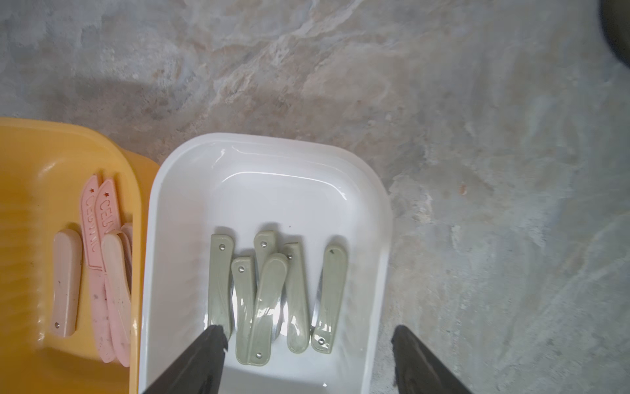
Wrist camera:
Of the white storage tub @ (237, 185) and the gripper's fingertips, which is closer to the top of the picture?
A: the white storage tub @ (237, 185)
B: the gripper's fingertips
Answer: A
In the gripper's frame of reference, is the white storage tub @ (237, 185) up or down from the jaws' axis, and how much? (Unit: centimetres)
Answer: Up: 1.0 cm.
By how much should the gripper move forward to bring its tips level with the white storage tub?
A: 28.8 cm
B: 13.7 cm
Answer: B
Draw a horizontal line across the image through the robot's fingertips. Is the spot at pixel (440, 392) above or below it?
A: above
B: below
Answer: B
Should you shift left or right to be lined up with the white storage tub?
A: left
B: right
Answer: A
